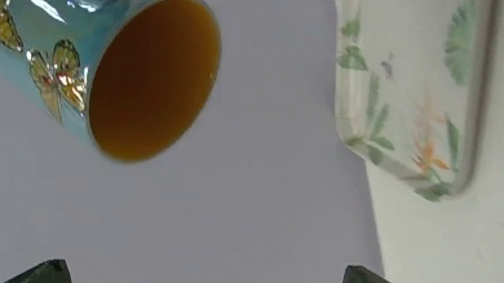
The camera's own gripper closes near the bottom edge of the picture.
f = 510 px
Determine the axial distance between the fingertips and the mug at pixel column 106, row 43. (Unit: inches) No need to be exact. About 4 inches
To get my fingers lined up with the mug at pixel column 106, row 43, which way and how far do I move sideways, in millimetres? Left: 41 millimetres
